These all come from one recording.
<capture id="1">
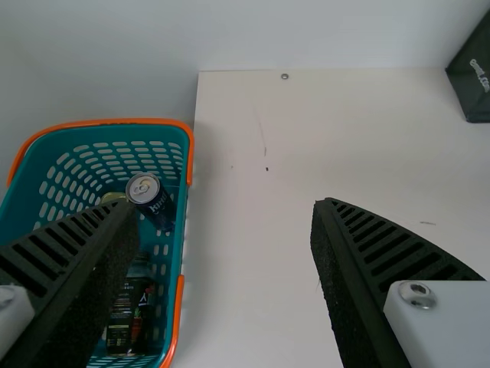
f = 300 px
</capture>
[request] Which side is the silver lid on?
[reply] left
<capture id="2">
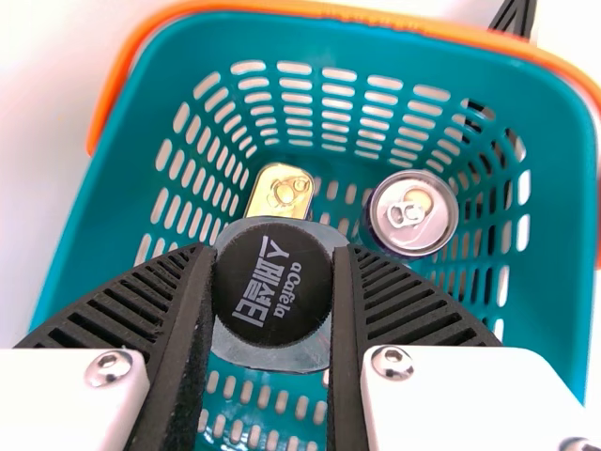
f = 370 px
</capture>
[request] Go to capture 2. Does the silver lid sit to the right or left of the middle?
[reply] right
